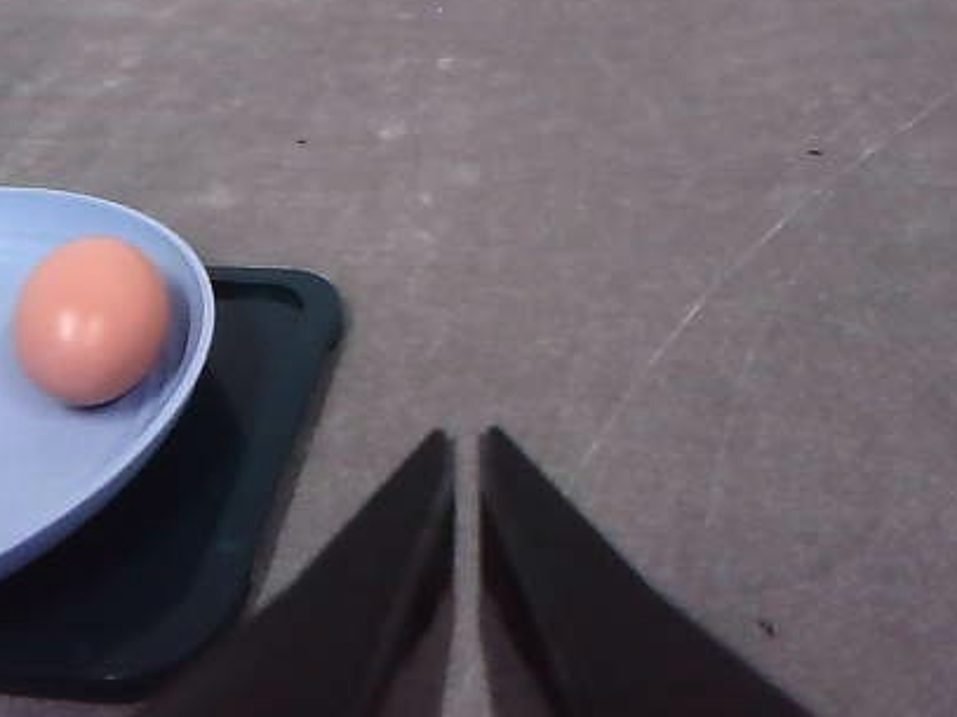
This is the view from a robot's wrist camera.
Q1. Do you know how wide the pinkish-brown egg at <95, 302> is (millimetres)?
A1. 42 millimetres.

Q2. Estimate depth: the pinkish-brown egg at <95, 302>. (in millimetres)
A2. 297 millimetres.

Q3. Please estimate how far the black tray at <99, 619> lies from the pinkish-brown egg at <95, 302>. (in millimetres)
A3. 85 millimetres.

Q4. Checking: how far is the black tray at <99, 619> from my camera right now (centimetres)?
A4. 25.5 centimetres.

